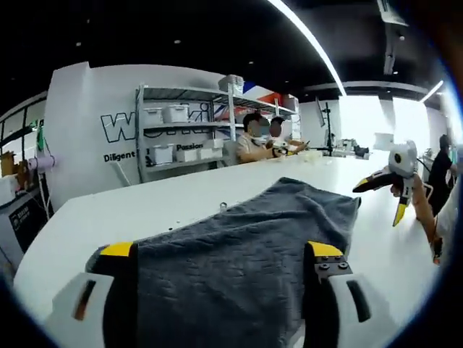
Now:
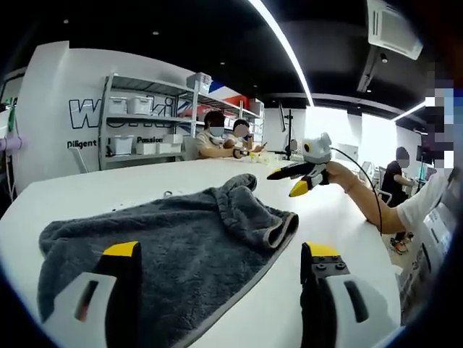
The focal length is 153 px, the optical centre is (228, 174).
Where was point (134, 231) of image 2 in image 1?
[201, 253]
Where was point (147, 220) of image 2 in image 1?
[215, 240]
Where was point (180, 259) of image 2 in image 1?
[259, 279]
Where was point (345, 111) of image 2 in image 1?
[376, 97]
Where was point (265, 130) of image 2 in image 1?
[302, 126]
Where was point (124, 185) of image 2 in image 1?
[176, 197]
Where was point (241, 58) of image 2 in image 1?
[268, 55]
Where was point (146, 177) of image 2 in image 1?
[197, 187]
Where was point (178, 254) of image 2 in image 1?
[256, 274]
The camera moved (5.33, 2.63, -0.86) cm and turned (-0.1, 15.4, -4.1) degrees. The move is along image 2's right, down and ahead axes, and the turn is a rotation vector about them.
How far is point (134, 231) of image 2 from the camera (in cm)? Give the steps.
In image 1: (201, 253)
Lens distortion: too large to triangulate
Depth by eye ≈ 22.5 cm
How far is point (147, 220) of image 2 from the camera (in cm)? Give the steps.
In image 1: (215, 240)
Lens distortion: too large to triangulate
Depth by eye ≈ 25.5 cm
